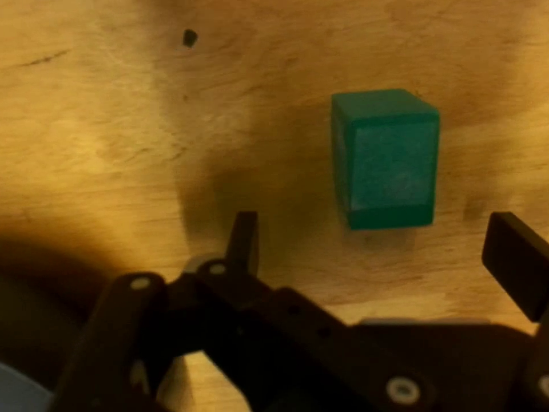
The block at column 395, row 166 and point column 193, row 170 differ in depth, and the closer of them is the block at column 395, row 166.
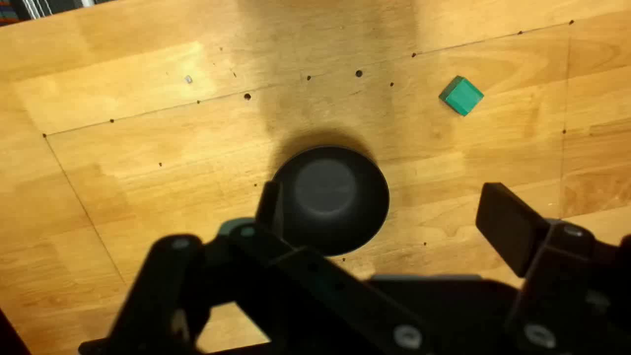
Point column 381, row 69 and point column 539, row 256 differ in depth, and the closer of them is point column 539, row 256.
